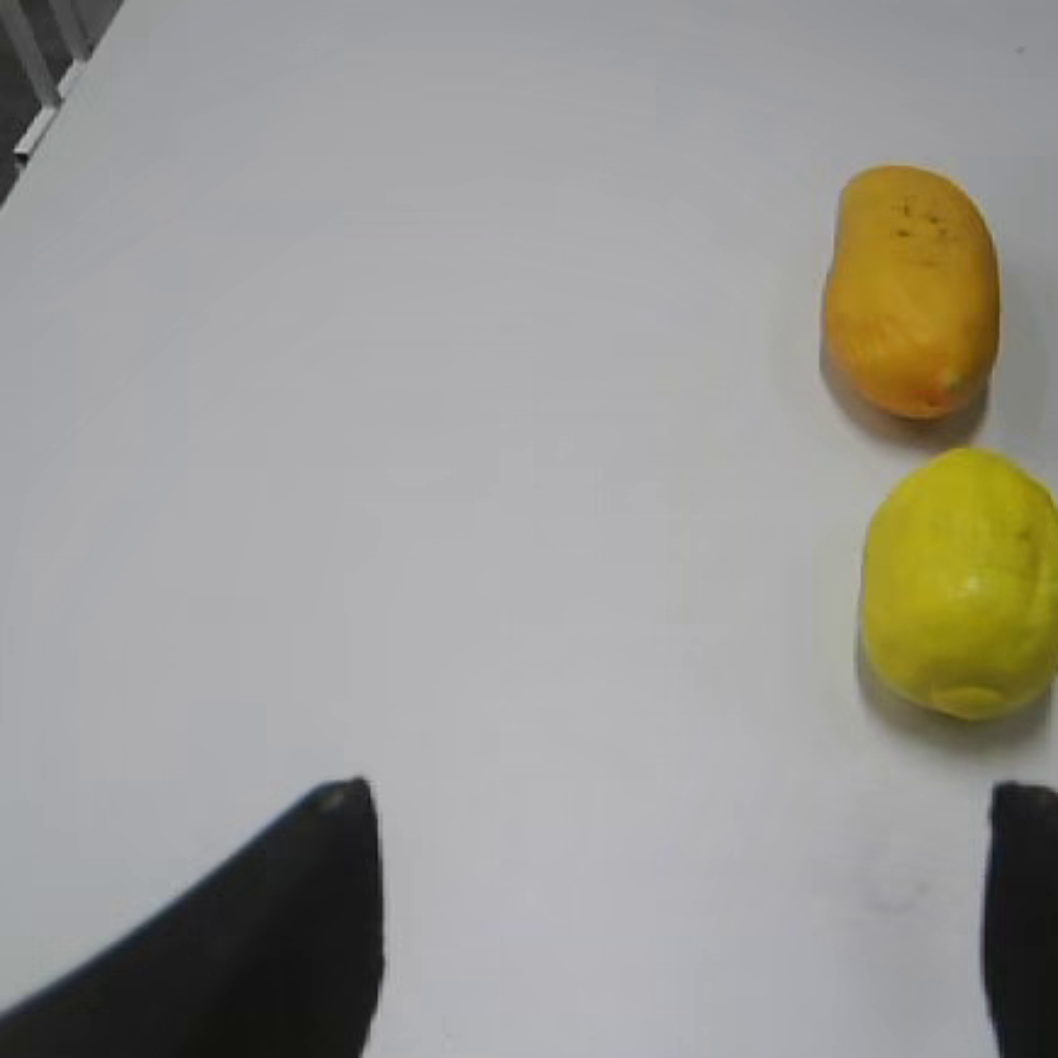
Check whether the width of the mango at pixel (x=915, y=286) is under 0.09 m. Yes
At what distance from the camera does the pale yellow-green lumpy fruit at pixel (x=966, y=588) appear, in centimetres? 34.8 cm
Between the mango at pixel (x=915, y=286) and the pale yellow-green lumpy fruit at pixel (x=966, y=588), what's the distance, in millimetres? 138 mm
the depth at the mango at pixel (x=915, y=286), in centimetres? 43.4 cm
